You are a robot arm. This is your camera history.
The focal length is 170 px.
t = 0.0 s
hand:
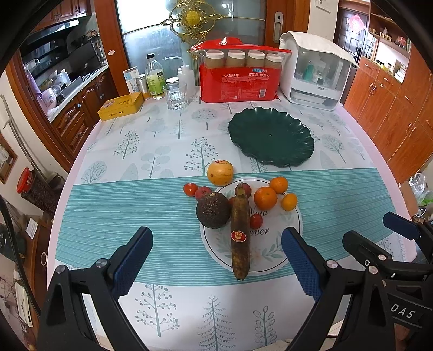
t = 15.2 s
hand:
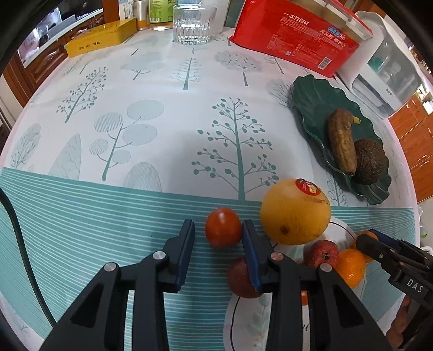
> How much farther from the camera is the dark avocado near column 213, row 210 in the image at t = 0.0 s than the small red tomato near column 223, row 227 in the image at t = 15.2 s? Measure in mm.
152mm
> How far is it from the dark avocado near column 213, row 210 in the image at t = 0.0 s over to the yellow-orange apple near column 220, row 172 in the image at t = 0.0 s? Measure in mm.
88mm
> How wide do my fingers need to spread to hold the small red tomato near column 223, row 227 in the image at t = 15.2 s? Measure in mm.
25mm
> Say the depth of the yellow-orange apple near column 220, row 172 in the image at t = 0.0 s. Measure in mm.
319mm
